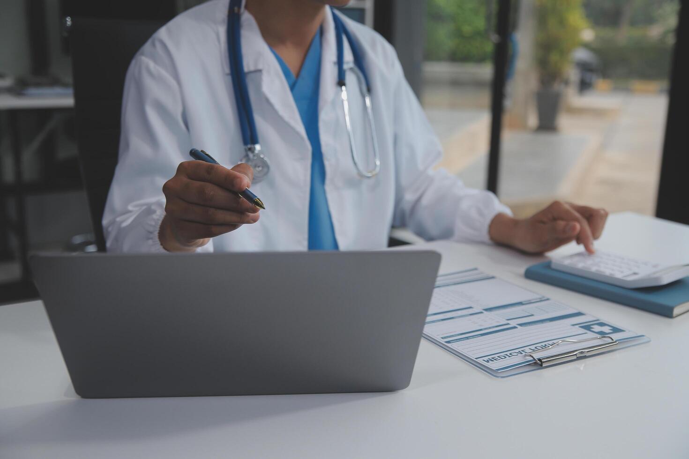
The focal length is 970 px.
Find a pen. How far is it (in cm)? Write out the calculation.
Location: (212, 161)
Edges: (192, 148), (265, 209)
Apparent size = sqrt((265 - 192)**2 + (209 - 148)**2) = 95 px
Real size ~ 9.8 cm
Depth = focal length * real size / apparent size = 970 * 9.8 / 95 = 100.1 cm
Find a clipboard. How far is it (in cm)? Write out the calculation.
Location: (514, 325)
Edges: (430, 311), (649, 340)
Apparent size = sqrt((649 - 430)**2 + (340 - 311)**2) = 221 px
Real size ~ 24.1 cm
Depth = focal length * real size / apparent size = 970 * 24.1 / 221 = 105.8 cm
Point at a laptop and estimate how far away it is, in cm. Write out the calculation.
Location: (237, 322)
Edges: (52, 322), (424, 319)
Apparent size = sqrt((424 - 52)**2 + (322 - 319)**2) = 372 px
Real size ~ 32.9 cm
Depth = focal length * real size / apparent size = 970 * 32.9 / 372 = 85.8 cm
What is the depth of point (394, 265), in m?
0.840
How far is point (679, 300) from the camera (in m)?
1.122
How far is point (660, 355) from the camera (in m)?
1.012
